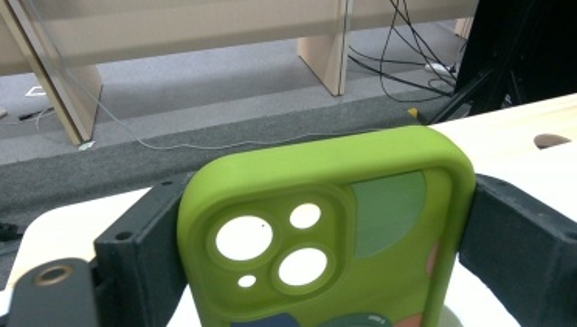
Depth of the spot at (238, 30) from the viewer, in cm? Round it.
141 cm
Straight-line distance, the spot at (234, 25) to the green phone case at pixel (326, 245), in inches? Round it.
57 in
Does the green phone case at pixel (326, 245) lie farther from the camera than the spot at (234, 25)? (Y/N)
N
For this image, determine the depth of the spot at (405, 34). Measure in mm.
2188 mm
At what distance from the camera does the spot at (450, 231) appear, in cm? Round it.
9 cm
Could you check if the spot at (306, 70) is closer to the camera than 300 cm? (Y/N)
Y
